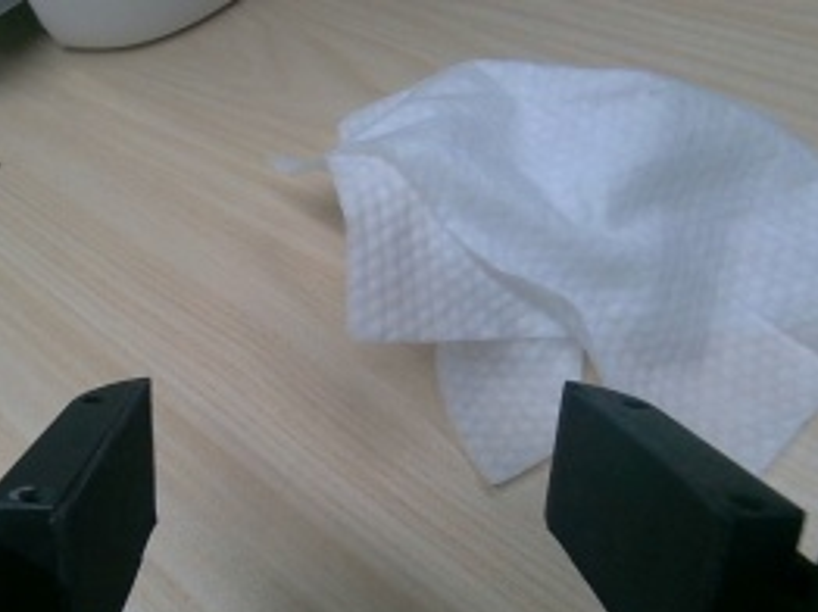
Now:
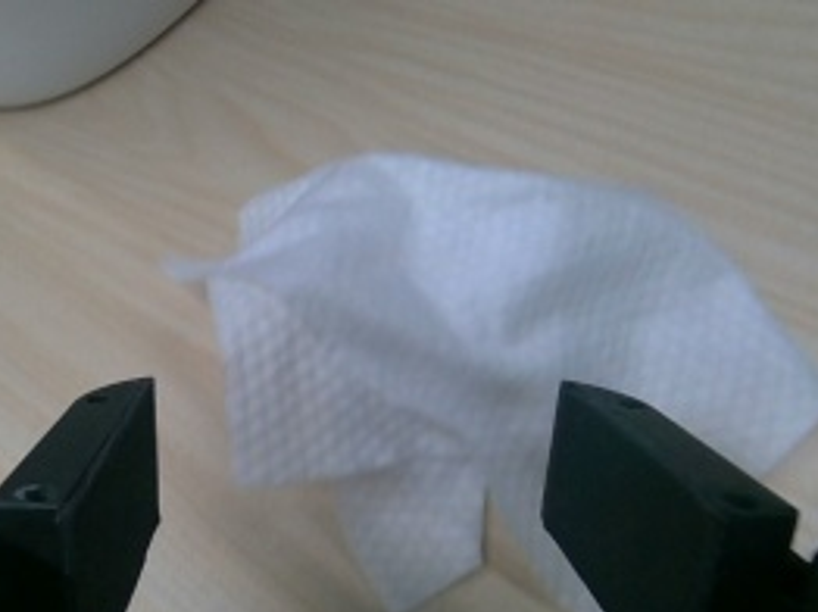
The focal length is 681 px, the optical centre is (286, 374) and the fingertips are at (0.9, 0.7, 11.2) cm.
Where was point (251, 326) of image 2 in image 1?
[372, 191]
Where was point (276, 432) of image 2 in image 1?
[392, 291]
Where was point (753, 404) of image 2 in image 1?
out of view
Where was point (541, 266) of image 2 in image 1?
[644, 156]
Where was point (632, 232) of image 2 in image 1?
[731, 131]
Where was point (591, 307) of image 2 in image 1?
[689, 202]
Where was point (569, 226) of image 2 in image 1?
[672, 119]
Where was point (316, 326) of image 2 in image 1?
[432, 197]
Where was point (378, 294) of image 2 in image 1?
[491, 170]
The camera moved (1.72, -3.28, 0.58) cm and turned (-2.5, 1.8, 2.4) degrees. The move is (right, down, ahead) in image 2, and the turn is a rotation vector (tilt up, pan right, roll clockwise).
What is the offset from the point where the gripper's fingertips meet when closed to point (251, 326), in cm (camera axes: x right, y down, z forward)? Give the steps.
In image 1: (372, 191)
Lens distortion: small
Without the rotation = (372, 191) rotated by (2.5, -1.8, -2.4) degrees = (343, 156)
Disparity in y = 156 - 326 = -170 px
Pixels from centre = 156 - 374 = -218 px
Depth = (focal length · move down - pixels from centre · move ahead) / disparity = (681 · (-3.28) - (-218) · 0.58) / (-170) = (-2233.68 - (-126.44)) / (-170) = -2107.24 / (-170) = 12.4 cm
Right of the camera = (x - centre x) · depth / focal length = (251 - 286) · 12.4 / 681 = -0.6 cm
Down from the camera = (y - centre y) · depth / focal length = (326 - 374) · 12.4 / 681 = -0.9 cm
Offset = (right, down, depth) - fingertips = (-0.6, -0.9, 12.4) - (0.9, 0.7, 11.2) = (-1.5, -1.6, 1.2) cm
If I closed now, would that point be between the fingertips? no
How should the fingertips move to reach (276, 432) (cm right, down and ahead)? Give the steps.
In image 1: (392, 291)
Lens distortion: small
Without the rotation = (392, 291) rotated by (2.5, -1.8, -2.4) degrees = (367, 257)
Disparity in y = 257 - 432 = -175 px
Pixels from centre = 257 - 374 = -117 px
Depth = (focal length · move down - pixels from centre · move ahead) / disparity = (681 · (-3.28) - (-117) · 0.58) / (-175) = (-2233.68 - (-67.86)) / (-175) = -2165.82 / (-175) = 12.4 cm
Right of the camera = (x - centre x) · depth / focal length = (276 - 286) · 12.4 / 681 = -0.2 cm
Down from the camera = (y - centre y) · depth / focal length = (432 - 374) · 12.4 / 681 = 1.1 cm
Offset = (right, down, depth) - fingertips = (-0.2, 1.1, 12.4) - (0.9, 0.7, 11.2) = (-1.1, 0.4, 1.2) cm
If I closed now, would that point be between the fingertips? maybe
